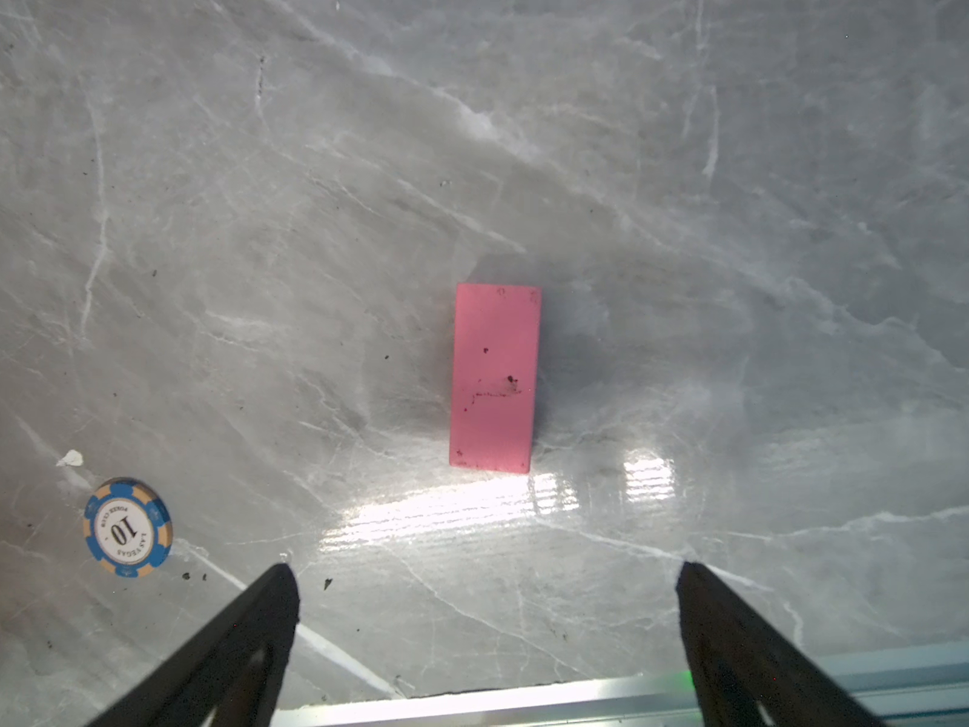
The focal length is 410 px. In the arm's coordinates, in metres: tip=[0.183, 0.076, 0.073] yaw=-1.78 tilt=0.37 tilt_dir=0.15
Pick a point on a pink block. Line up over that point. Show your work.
Pink block: pixel (494, 377)
Spot straight below the gripper: (504, 471)
Gap right in the picture ≈ -0.002 m
Gap up in the picture ≈ 0.037 m
Picture right, in the arm's axes = (cos(yaw), sin(yaw)) = (cos(-1.78), sin(-1.78)) = (-0.208, -0.978)
Picture up, in the arm's axes = (-sin(yaw), cos(yaw)) = (0.978, -0.208)
Move = gap right · picture right + gap up · picture up = -0.002 · (-0.208, -0.978) + 0.037 · (0.978, -0.208) = (0.037, -0.006) m
New position = tip + move = (0.183, 0.076) + (0.037, -0.006) = (0.220, 0.070) m
Distance to move = √(0.037² + (-0.006)²) = 0.037 m
Lined up to begin with (within 0.02 m)? 0.037 ≥ 0.02, so no
